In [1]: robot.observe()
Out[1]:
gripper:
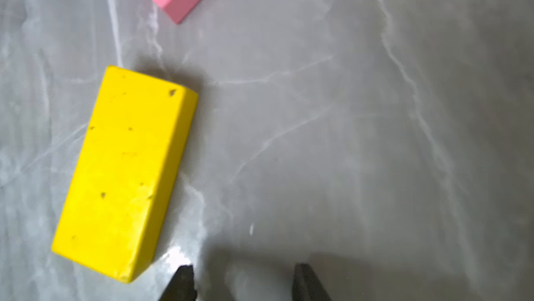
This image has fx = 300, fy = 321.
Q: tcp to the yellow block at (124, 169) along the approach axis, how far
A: 0.6 inches.
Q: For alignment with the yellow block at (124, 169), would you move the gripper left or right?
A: Left.
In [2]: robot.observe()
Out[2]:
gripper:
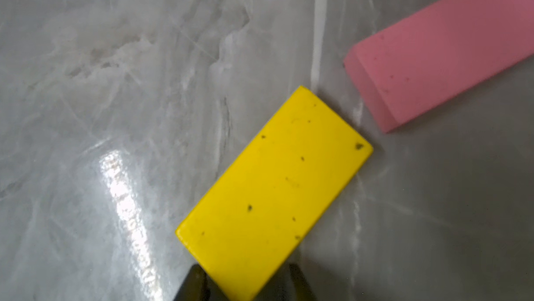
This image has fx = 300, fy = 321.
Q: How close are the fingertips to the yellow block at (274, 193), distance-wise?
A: 1.1 inches.
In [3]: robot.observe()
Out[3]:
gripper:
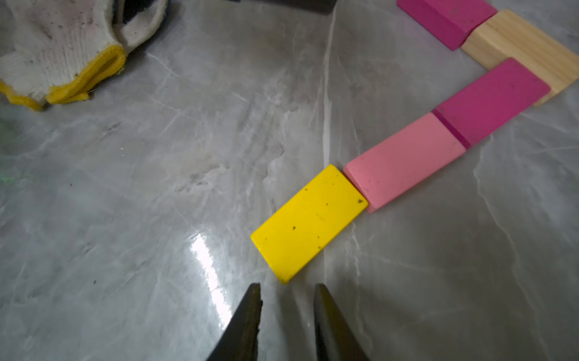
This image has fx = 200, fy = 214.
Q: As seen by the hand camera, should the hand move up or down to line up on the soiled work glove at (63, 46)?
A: Up.
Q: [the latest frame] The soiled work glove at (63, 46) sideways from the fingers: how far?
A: Left: 7.4 inches.
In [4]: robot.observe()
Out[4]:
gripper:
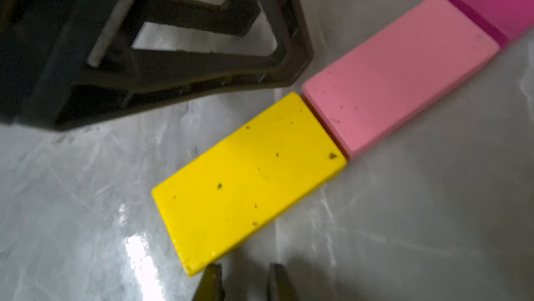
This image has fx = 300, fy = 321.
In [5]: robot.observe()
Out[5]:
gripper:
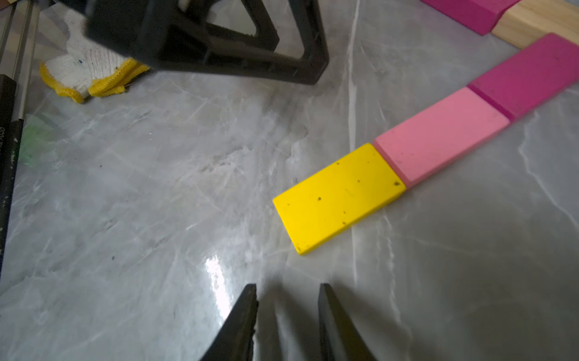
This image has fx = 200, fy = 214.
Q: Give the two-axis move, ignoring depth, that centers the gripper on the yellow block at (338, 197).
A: Right: 1.0 inches / up: 1.4 inches.
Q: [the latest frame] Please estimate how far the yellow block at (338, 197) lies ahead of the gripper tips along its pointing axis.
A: 1.0 inches.
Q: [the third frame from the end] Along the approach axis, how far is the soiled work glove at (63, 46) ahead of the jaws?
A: 5.2 inches.
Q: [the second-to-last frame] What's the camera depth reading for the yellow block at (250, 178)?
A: 3.8 inches.
